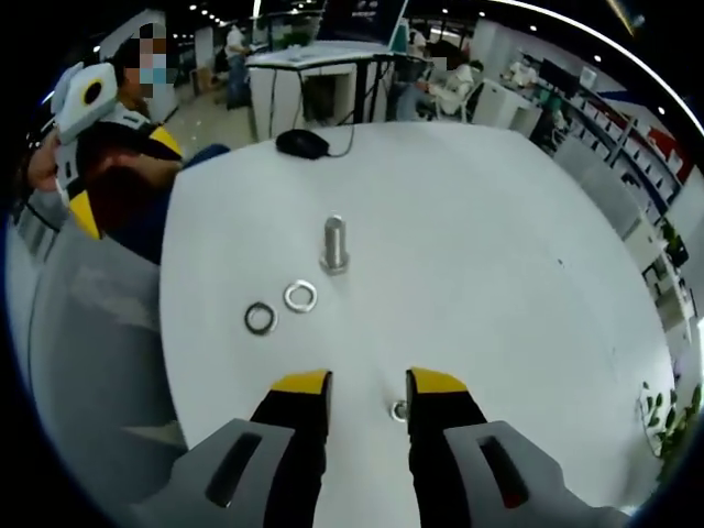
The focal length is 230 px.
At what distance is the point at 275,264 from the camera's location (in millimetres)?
255

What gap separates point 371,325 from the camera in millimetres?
228

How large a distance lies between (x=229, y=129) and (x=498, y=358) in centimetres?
301.7

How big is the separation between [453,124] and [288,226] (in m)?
0.60

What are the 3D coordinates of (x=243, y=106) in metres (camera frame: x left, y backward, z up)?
(1.721, -2.495, 2.381)

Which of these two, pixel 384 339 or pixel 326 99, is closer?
pixel 384 339

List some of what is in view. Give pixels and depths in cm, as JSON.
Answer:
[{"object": "small upright bolt", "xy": [398, 413], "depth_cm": 18.0}]

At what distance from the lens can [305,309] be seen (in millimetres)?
229

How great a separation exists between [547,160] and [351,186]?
0.82m

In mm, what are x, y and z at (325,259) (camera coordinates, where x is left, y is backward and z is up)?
(39, -254, 10)

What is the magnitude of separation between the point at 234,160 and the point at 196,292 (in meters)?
0.28

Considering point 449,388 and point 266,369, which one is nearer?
point 449,388

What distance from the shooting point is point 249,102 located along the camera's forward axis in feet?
8.14

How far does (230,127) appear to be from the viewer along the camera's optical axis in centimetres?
208.1

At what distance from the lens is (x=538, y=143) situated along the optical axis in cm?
253.6

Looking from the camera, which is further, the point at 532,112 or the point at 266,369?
the point at 532,112

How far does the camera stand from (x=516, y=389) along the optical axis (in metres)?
0.19

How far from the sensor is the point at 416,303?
0.25 m
